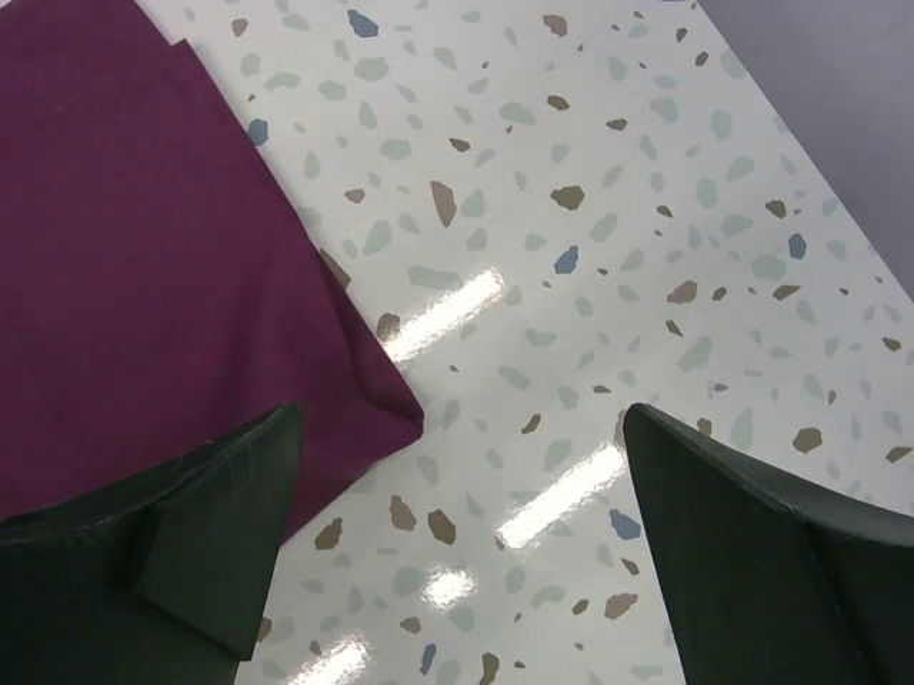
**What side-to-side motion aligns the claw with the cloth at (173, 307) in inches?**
left by 6.2

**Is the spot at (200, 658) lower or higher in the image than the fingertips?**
lower

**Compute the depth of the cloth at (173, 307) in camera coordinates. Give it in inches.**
11.9

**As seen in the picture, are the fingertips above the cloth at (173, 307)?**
no

